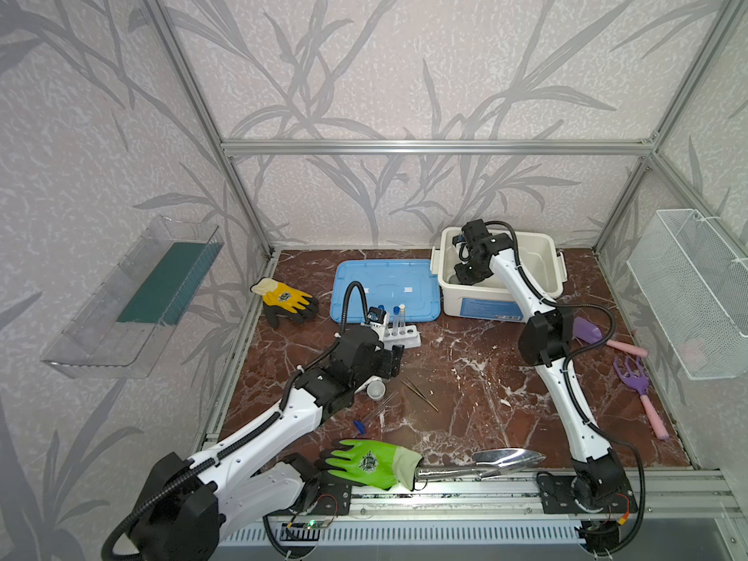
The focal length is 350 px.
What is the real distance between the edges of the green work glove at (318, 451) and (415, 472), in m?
0.23
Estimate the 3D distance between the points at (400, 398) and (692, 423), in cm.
73.3
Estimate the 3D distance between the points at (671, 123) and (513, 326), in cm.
67.7
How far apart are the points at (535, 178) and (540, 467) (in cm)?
80.3
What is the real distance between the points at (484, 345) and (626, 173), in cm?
68.5
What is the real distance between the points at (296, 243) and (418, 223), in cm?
45.6
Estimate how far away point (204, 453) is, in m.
0.44
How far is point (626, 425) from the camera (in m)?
0.86
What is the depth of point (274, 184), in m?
1.09
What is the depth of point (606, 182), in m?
1.10
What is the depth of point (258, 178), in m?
1.07
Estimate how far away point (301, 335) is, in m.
1.03
